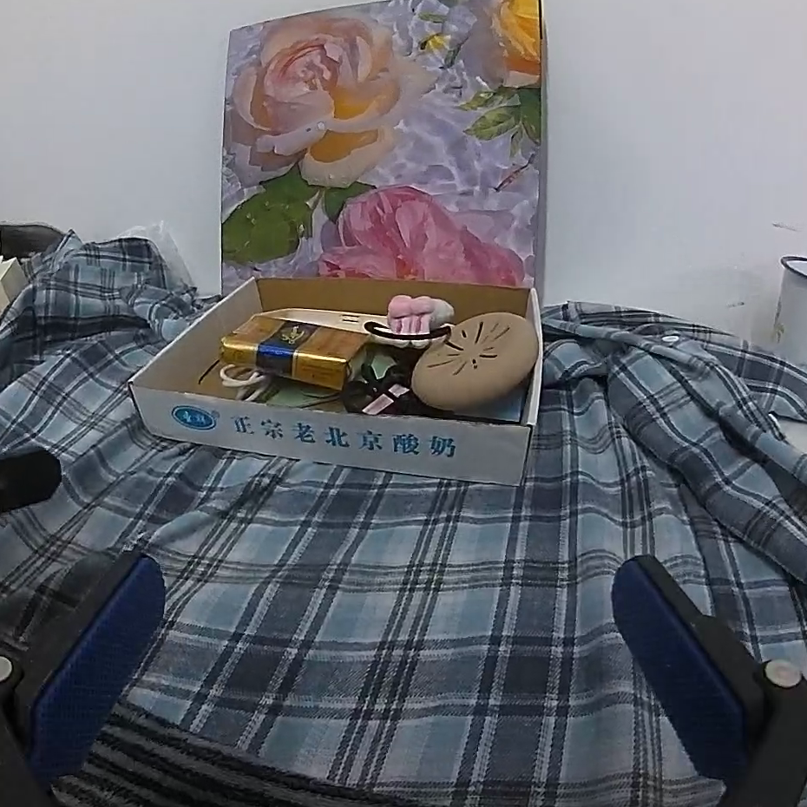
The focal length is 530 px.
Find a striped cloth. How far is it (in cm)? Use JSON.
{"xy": [417, 639], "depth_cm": 19.4}
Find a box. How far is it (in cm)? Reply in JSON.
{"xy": [180, 396], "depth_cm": 29.6}
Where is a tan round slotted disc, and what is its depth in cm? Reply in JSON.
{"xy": [489, 353], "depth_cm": 30.5}
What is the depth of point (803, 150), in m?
0.336
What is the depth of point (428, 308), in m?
0.346
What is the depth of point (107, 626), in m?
0.081
